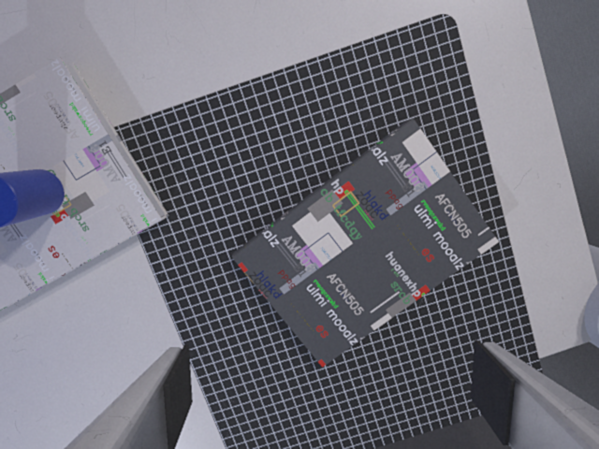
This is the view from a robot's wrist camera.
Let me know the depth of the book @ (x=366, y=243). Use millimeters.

362

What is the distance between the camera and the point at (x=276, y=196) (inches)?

14.5

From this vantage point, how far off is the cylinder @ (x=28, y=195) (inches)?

11.7

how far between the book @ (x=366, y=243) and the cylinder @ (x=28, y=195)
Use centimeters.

25.5

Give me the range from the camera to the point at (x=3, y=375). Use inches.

15.5

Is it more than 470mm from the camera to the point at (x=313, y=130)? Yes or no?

no

